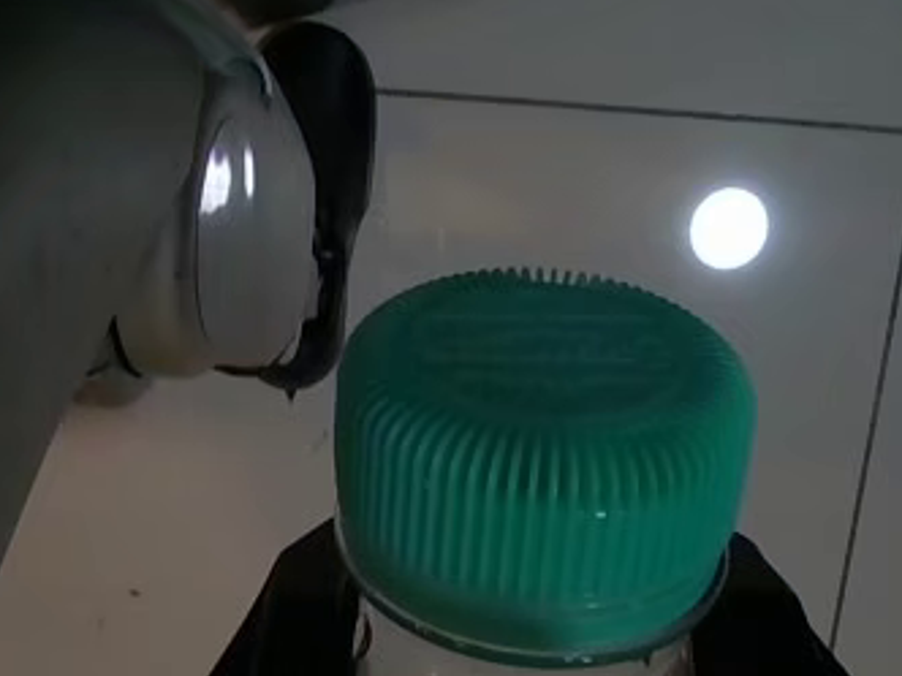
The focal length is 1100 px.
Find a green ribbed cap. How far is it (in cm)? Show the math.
Location: (547, 433)
Edge pixels: (335, 450), (741, 481)
Size in the image = sqrt((741 - 335)**2 + (481 - 450)**2) = 407 px
Physical size ~ 2.7 cm
Depth = focal length * physical size / size in the image = 1100 * 2.7 / 407 = 7.3 cm
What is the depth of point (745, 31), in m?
0.588
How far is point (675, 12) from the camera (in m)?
0.585
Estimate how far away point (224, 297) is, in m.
0.287
